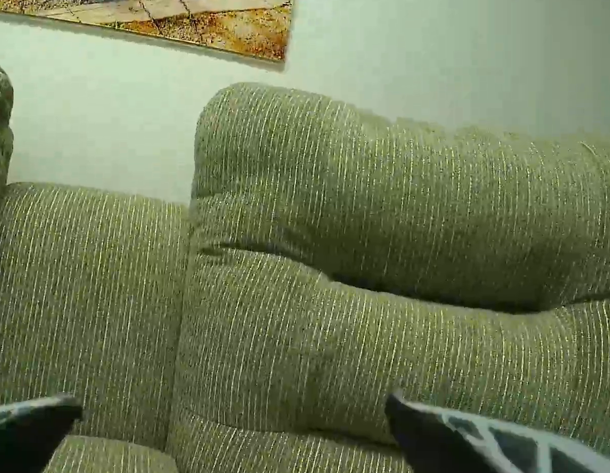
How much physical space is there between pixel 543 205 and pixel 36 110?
2.956 feet

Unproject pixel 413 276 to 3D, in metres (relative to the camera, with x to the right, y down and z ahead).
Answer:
(0.145, 0.051, 0.671)

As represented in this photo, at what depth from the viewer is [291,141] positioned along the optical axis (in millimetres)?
667

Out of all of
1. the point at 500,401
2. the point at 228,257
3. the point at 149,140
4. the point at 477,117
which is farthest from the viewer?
the point at 477,117

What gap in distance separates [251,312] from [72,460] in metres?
0.27

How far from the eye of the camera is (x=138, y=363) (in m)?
0.67

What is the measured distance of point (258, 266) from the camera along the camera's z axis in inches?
25.40

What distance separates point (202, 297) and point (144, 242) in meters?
0.14

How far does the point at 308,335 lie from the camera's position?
0.61 m

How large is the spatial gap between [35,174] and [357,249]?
0.68m

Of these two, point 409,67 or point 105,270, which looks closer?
point 105,270

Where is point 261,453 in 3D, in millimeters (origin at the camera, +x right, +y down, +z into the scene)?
(-49, 266, 589)

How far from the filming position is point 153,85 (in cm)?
98.5

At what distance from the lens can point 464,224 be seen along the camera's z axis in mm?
650

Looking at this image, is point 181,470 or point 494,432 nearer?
point 494,432

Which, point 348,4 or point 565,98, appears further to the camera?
point 565,98

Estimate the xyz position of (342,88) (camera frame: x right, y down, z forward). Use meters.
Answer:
(0.085, -0.324, 1.103)

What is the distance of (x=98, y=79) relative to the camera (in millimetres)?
950

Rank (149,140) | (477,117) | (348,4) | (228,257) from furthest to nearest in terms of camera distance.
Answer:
(477,117), (348,4), (149,140), (228,257)

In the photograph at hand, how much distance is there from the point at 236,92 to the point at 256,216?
19.9 cm

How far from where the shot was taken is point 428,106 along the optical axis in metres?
1.17

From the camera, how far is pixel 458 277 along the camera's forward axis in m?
0.67

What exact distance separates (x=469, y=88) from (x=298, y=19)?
0.43m
